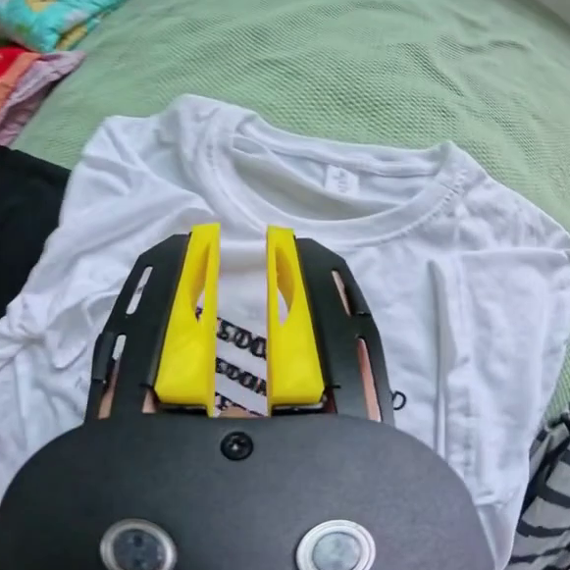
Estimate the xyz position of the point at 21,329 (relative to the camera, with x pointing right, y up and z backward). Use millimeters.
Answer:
(-243, -55, -181)

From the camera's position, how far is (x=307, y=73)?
9.18 inches

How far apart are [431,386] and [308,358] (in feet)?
0.521

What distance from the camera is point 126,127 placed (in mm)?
224

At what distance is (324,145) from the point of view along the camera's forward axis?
0.689 ft

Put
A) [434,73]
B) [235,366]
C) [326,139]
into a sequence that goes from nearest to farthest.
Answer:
[235,366], [326,139], [434,73]

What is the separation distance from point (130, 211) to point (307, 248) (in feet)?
0.583

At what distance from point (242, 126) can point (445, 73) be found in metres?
0.270

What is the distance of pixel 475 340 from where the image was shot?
18.2 centimetres

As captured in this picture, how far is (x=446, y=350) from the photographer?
0.184m

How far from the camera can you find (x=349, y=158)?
0.671 ft

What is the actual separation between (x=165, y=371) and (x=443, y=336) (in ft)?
0.625

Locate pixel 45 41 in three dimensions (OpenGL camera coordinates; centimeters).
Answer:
(-39.3, 39.0, -21.3)

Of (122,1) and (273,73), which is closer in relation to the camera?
(273,73)

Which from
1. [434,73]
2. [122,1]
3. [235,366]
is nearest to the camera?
[235,366]

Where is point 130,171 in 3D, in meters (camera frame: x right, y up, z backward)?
(-0.139, 0.100, -0.206)

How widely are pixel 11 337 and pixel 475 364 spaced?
0.401 m

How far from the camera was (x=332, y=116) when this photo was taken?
226 mm

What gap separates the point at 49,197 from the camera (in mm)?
216

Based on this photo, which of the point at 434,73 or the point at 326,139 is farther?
the point at 434,73

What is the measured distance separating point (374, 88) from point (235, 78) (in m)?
0.151

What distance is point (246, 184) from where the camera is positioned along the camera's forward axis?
7.87 inches

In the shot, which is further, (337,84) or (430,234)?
(337,84)
